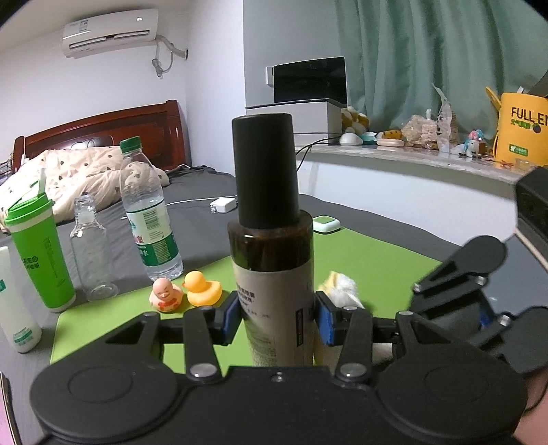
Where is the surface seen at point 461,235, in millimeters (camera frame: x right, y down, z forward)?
(358, 0, 409)

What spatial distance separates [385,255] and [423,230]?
15.5 cm

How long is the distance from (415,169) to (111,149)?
143.6 centimetres

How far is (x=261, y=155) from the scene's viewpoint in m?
0.090

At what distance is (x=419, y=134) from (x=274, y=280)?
1.059m

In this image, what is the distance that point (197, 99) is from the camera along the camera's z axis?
1.607 metres

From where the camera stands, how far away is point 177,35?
62.21 inches

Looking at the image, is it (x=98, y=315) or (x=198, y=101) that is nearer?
(x=98, y=315)

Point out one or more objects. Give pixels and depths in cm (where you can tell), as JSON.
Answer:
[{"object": "tall brown bottle", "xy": [272, 267], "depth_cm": 10.1}, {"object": "cloth", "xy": [341, 289]}, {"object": "green mat", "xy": [370, 260], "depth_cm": 38.1}, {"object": "green tumbler", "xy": [39, 253]}, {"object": "white bottle", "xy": [14, 308]}, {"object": "green-capped water bottle", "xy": [149, 209]}]

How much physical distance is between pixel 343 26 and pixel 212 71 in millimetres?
823

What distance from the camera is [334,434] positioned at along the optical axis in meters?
0.039

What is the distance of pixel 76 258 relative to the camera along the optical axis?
295 mm

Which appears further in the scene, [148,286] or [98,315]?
[148,286]

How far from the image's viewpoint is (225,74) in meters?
1.119

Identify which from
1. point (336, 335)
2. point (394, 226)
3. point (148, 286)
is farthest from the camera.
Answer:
point (394, 226)

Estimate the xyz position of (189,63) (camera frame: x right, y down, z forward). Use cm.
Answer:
(-75.4, -144.0, 166.5)

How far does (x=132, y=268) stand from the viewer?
16.21 inches

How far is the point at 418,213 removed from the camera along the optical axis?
0.490m
